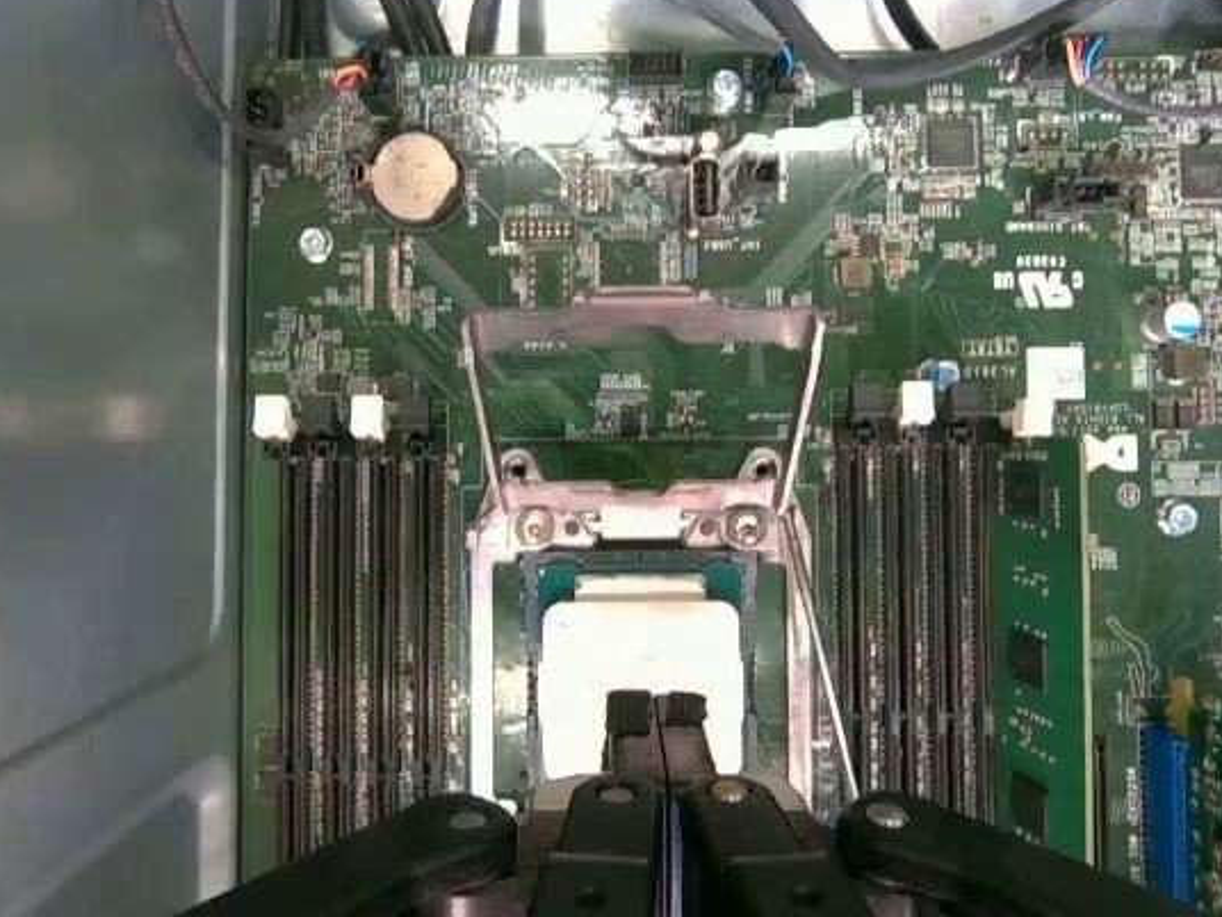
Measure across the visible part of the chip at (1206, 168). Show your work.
Actual size ≈ 1.3 cm
Edge pixels: (1206, 144), (1206, 201)
Apparent size = 201 − 144 = 57 px
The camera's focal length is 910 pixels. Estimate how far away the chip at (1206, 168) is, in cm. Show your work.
Distance from the camera = focal length × actual size / apparent size = 910 × 1.3 / 57 = 20.8 cm
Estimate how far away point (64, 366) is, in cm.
14.3
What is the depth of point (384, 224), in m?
0.208
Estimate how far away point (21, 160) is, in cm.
13.0
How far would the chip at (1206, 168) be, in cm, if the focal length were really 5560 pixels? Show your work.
Distance from the camera = focal length × actual size / apparent size = 5560 × 1.3 / 57 = 126.8 cm
